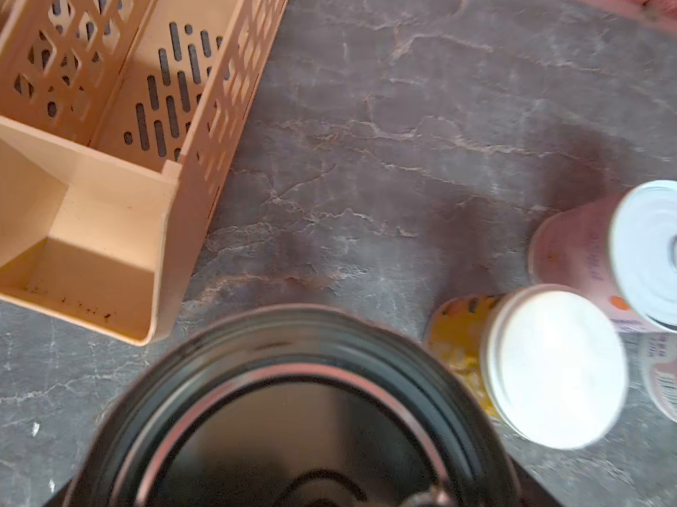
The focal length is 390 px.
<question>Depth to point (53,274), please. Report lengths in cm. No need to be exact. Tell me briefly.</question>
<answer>The distance from the camera to point (53,274) is 20 cm.</answer>
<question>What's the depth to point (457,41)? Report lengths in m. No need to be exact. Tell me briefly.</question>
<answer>Point (457,41) lies at roughly 0.29 m from the camera.</answer>
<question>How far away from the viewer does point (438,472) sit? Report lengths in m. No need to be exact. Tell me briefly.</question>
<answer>In camera coordinates, point (438,472) has a depth of 0.08 m.</answer>
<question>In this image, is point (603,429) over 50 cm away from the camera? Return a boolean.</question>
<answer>false</answer>
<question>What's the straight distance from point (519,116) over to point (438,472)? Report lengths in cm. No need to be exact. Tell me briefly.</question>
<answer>The actual distance between point (519,116) and point (438,472) is close to 27 cm.</answer>
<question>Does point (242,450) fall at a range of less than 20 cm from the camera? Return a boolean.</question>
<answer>true</answer>
